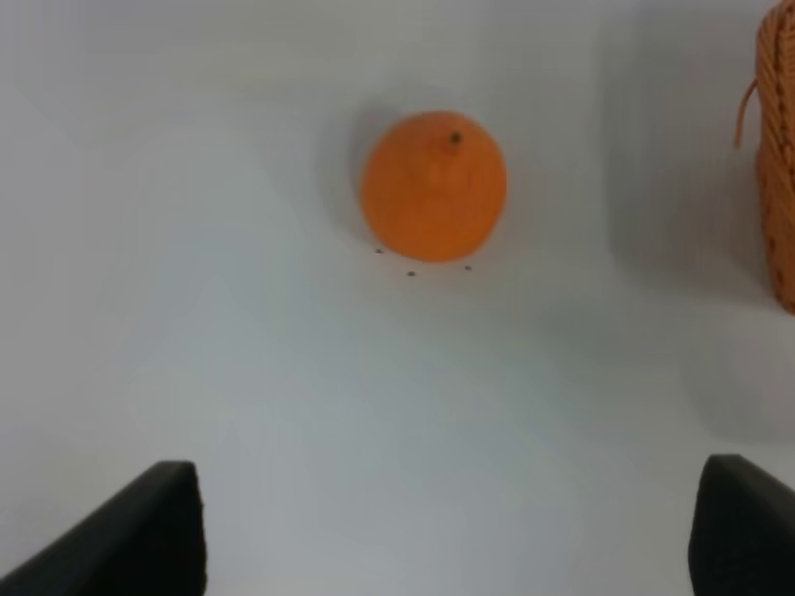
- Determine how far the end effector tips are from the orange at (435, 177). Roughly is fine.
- 0.31 m
